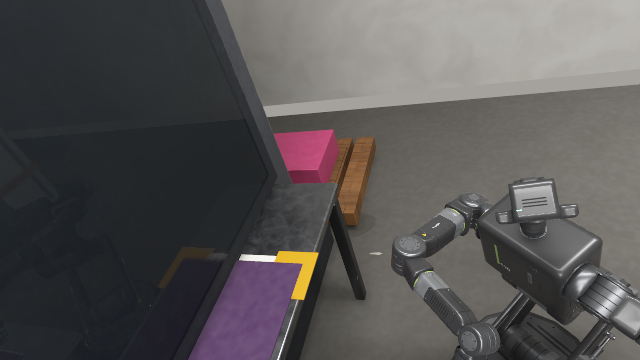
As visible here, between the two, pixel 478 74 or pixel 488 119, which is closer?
pixel 488 119

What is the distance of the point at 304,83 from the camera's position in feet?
14.348

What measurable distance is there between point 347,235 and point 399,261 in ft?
3.124

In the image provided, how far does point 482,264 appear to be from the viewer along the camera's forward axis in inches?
93.93

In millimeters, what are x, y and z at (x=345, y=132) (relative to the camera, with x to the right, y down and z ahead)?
(244, -454, 3849)

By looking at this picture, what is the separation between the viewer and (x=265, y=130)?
6.945ft

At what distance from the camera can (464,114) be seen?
3587 mm

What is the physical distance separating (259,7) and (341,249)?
282.2 centimetres

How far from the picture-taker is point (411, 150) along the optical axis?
3384 mm

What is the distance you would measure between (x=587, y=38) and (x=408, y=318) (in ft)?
9.436

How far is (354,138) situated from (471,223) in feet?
8.133

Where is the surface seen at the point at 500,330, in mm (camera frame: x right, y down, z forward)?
(772, 644, 1723)

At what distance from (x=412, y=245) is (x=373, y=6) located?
10.102 feet

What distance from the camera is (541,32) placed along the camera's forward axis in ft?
11.323

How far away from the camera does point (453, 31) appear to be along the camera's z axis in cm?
362.6

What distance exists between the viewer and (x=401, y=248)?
1.132 meters

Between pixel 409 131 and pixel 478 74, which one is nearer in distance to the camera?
pixel 409 131

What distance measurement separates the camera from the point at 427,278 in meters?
1.048

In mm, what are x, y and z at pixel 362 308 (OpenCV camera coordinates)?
(249, 753, 2363)

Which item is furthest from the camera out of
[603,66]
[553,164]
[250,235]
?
[603,66]

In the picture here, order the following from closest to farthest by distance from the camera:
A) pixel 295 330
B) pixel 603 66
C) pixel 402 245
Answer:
1. pixel 402 245
2. pixel 295 330
3. pixel 603 66

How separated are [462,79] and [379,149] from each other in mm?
1183

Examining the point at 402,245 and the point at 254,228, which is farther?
the point at 254,228
